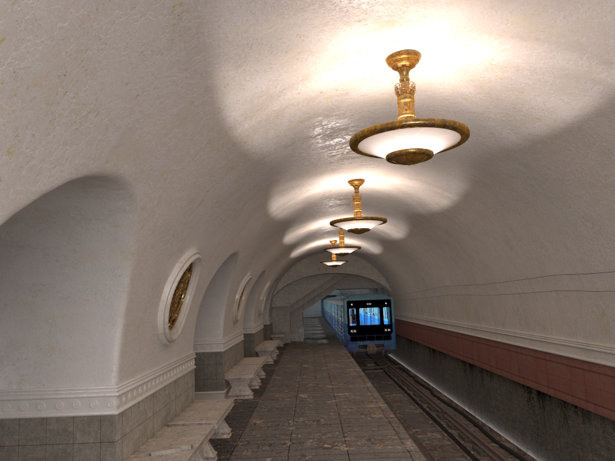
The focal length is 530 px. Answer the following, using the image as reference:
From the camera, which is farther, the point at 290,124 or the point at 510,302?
the point at 510,302

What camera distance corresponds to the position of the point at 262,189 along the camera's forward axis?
7525 mm

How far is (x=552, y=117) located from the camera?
5159mm

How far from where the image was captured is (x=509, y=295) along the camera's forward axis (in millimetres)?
9798

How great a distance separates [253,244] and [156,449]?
18.7 ft

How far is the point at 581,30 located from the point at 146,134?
10.4 feet

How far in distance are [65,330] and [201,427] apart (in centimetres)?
217

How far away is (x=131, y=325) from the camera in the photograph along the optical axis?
5.24 meters

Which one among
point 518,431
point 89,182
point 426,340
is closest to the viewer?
point 89,182

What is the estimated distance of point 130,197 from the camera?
4158 mm

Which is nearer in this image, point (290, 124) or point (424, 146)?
point (424, 146)

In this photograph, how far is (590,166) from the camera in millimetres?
5483

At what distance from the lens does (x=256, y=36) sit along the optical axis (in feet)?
11.7

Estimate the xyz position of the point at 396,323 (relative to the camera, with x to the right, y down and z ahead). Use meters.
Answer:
(3.94, 4.10, 23.56)

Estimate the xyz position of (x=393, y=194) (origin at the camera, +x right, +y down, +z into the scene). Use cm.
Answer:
(168, -69, 1036)

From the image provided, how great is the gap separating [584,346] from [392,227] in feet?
22.4

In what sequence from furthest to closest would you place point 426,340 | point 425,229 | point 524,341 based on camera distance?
1. point 426,340
2. point 425,229
3. point 524,341

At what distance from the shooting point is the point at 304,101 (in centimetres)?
514

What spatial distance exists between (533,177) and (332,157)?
2670 mm

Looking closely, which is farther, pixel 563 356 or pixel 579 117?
pixel 563 356

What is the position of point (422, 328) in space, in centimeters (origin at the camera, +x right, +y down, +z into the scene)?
(391, 334, 1810)

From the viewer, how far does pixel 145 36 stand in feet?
9.27

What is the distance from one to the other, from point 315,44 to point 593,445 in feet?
22.3
